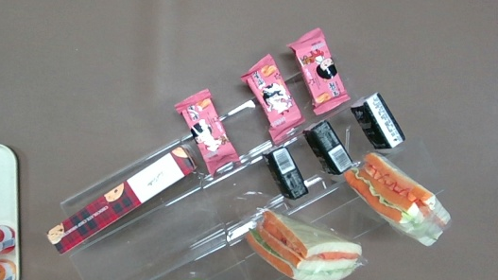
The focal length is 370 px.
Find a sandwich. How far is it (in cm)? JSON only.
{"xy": [413, 210], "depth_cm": 37.4}
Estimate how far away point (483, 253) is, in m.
0.63
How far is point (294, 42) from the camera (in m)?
0.61
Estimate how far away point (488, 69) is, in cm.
60.9
